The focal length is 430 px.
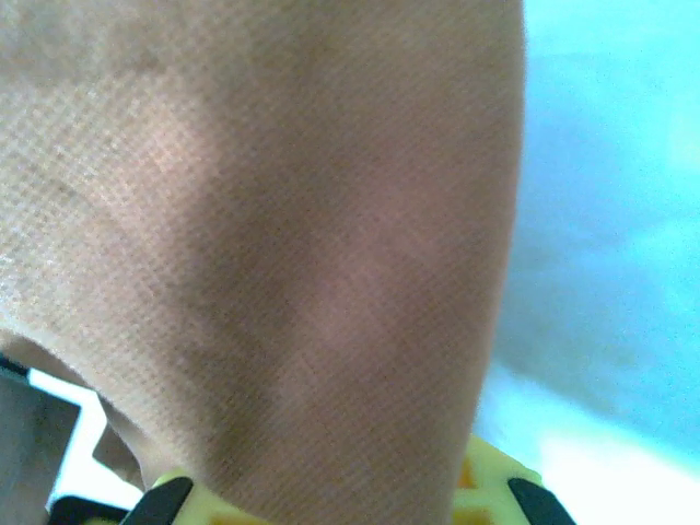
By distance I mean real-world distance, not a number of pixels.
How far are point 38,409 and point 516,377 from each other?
0.115 metres

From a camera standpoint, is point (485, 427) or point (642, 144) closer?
point (642, 144)

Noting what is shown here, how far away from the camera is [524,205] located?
0.351 feet

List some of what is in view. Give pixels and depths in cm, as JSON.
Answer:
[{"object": "pants", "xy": [273, 273], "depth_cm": 5.8}]

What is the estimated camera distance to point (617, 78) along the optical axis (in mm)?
92

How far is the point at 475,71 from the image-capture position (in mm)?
60

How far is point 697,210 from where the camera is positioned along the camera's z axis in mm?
84

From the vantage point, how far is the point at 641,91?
0.294 feet

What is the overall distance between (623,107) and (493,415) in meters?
0.080

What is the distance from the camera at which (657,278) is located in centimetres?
8.9

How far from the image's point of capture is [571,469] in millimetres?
102

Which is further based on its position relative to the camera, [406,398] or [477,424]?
[477,424]

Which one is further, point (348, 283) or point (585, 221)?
point (585, 221)

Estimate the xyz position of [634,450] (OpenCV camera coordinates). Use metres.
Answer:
(0.062, 0.040, 0.093)

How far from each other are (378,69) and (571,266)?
7.0 centimetres

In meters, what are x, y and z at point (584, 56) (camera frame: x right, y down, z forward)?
(0.053, -0.048, 0.097)

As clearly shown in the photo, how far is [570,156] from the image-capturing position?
10.0 cm

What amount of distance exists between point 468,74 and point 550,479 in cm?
9.7
